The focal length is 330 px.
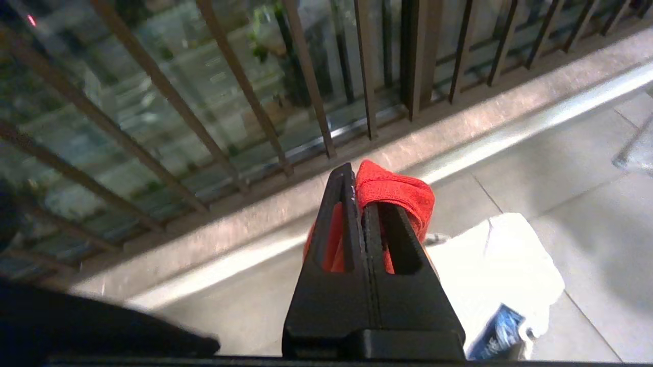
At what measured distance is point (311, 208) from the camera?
37.17 inches

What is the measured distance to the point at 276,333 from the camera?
1056mm
